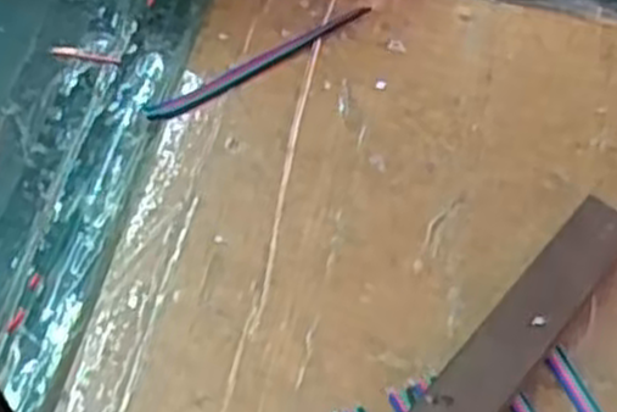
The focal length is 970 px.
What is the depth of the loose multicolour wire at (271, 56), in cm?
35.4
